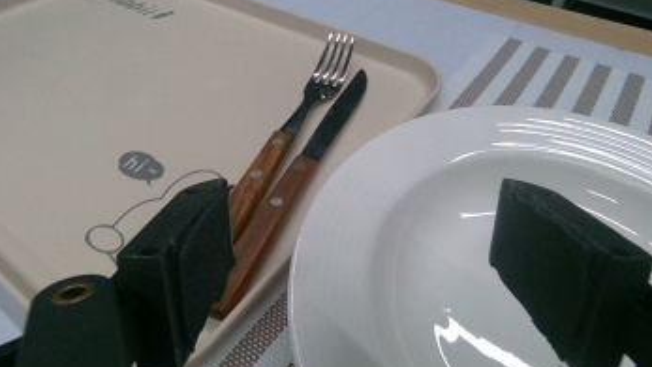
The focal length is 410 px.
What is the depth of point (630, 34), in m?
0.367
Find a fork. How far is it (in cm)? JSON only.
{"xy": [329, 76], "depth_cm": 28.7}
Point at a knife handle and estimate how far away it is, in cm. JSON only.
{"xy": [254, 243], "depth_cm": 18.5}
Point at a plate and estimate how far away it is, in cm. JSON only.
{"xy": [419, 345], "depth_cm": 15.6}
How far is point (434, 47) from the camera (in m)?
0.324
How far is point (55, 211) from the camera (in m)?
0.210
